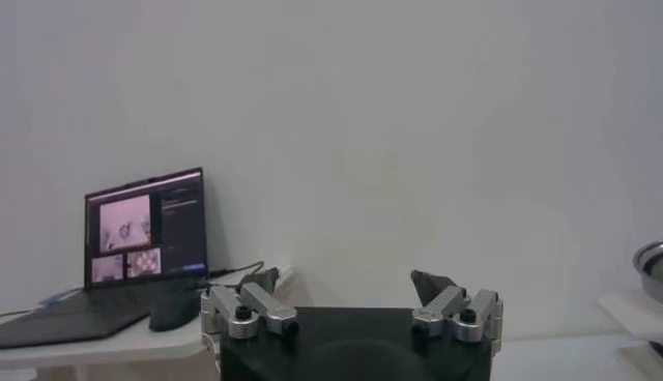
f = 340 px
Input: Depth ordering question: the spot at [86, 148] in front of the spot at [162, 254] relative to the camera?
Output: nope
